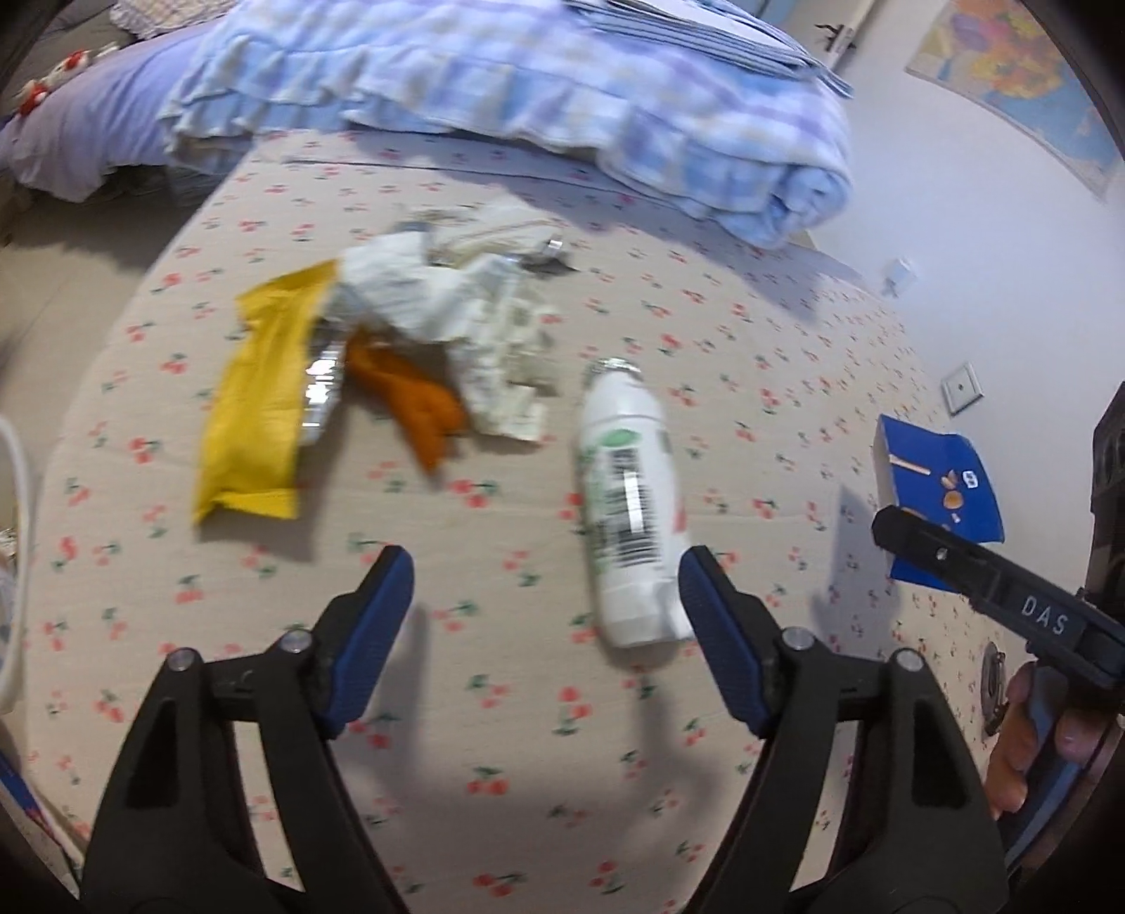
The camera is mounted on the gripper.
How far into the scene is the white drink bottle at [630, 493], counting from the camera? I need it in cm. 15.2 cm
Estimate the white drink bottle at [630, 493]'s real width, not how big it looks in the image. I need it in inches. 1.5 in
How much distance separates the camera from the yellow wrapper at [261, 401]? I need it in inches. 4.9 in
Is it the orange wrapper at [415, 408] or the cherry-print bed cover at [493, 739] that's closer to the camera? the cherry-print bed cover
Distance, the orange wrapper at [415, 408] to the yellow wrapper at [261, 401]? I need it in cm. 5.9 cm
